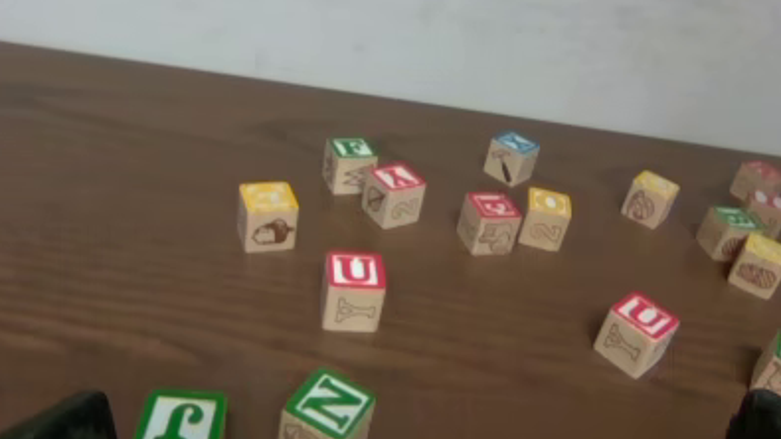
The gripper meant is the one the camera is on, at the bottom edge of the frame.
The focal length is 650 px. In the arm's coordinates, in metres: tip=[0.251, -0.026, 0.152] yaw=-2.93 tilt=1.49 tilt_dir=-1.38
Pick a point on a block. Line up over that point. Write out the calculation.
Block: pixel (327, 416)
Going straight down, the gripper lands: below the image
Error right in the image ≈ -0.009 m
Error up in the image ≈ 0.112 m
Image right, in the arm's axes = (cos(yaw), sin(yaw)) = (cos(-2.93), sin(-2.93)) = (-0.978, -0.210)
Image up, in the arm's axes = (-sin(yaw), cos(yaw)) = (0.210, -0.978)
Move = error right × image right + error up × image up = -0.009 × (-0.978, -0.210) + 0.112 × (0.210, -0.978) = (0.032, -0.108) m
New position = tip + move = (0.251, -0.026) + (0.032, -0.108) = (0.283, -0.134) m
Length of the move = √(0.032² + (-0.108)²) = 0.113 m
Lined up before the move (within 0.02 m)? 0.113 ≥ 0.02, so no
